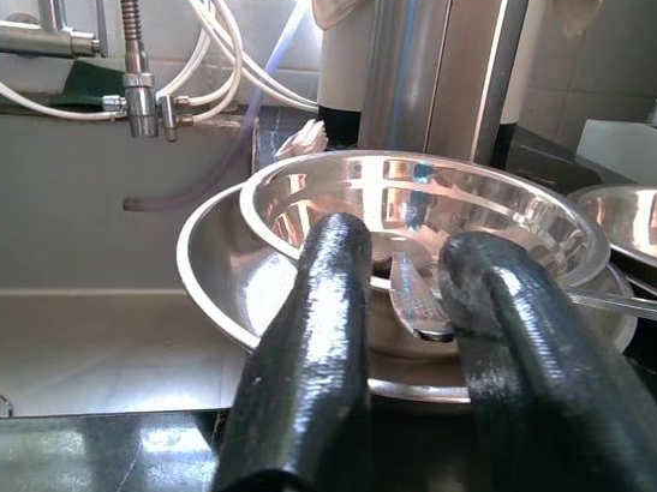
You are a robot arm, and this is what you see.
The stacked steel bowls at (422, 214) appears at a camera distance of 0.22 m.
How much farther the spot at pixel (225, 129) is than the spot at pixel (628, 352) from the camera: 0.32 m.
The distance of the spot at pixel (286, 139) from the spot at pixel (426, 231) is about 0.24 m.
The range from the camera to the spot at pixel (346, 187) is 0.22 m.
